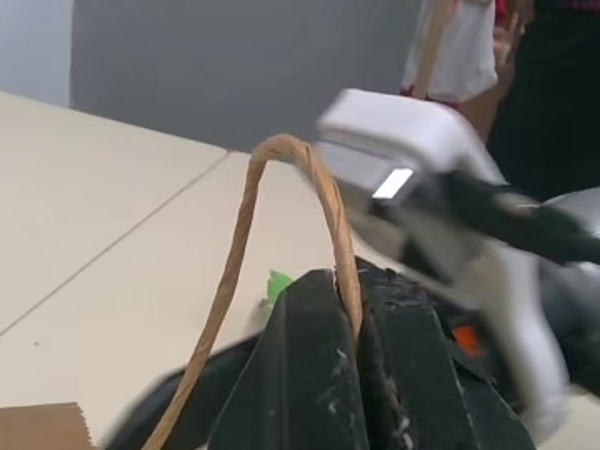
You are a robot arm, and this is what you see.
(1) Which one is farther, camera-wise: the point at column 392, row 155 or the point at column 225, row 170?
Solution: point at column 225, row 170
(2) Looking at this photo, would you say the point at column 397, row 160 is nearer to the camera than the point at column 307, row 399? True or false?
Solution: False
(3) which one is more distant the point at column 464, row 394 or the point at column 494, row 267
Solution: point at column 494, row 267
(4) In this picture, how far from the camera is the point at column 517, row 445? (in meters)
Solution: 0.064
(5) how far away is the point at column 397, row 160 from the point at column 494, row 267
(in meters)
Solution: 0.036
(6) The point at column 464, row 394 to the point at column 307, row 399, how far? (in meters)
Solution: 0.018
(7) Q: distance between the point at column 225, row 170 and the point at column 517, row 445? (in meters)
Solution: 0.575
